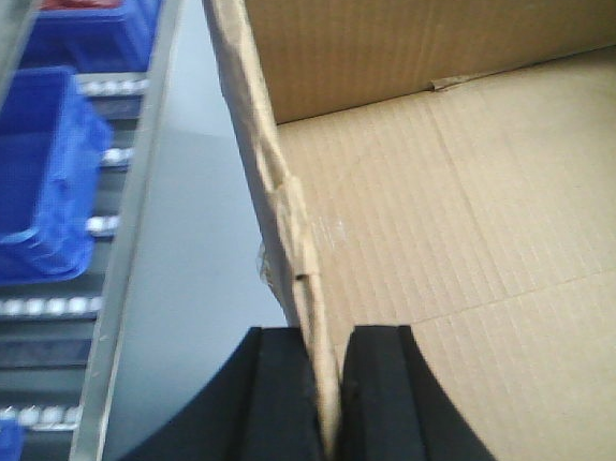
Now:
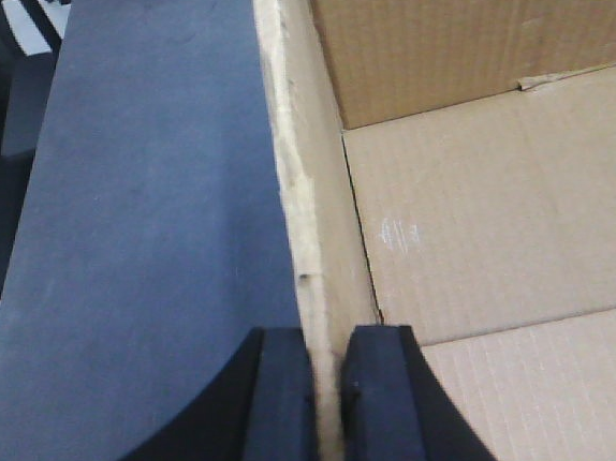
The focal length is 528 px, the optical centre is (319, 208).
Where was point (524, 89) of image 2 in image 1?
[436, 89]
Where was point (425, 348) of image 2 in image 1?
hidden
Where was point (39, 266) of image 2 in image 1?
out of view
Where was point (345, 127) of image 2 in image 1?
hidden
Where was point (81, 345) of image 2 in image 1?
out of view
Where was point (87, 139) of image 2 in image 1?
out of view
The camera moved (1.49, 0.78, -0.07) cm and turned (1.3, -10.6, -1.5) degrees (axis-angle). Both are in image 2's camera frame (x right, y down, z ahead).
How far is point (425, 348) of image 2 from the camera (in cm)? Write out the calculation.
Match in image 1: hidden, so can't triangulate
Depth by eye ≈ 28.0 cm
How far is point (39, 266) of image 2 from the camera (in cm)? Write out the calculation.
Match in image 1: out of view, so can't triangulate
Depth by eye ≈ 54.4 cm
